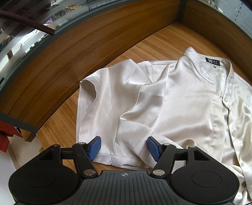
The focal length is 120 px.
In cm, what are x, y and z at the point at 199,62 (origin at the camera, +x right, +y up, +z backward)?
(17.1, 11.1, -22.0)

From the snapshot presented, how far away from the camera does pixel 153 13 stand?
8.73 inches

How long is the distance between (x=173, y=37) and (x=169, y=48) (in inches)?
2.42

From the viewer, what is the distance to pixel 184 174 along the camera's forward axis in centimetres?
5.4

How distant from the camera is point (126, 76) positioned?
0.201m

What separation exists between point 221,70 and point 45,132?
43.7 centimetres

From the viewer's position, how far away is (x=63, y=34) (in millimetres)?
128

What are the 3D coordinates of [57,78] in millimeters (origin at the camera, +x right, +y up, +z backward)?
(-117, 54, -174)

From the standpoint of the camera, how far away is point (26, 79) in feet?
0.402

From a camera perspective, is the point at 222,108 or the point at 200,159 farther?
the point at 222,108

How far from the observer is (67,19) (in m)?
0.118

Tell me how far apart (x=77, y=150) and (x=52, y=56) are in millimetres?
144

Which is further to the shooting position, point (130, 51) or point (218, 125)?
point (130, 51)

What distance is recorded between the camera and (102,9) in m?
0.141

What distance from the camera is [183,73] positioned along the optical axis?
21.2 centimetres

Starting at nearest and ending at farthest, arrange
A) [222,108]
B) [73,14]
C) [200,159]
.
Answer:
[200,159] < [73,14] < [222,108]

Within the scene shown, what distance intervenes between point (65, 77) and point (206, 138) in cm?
27.4
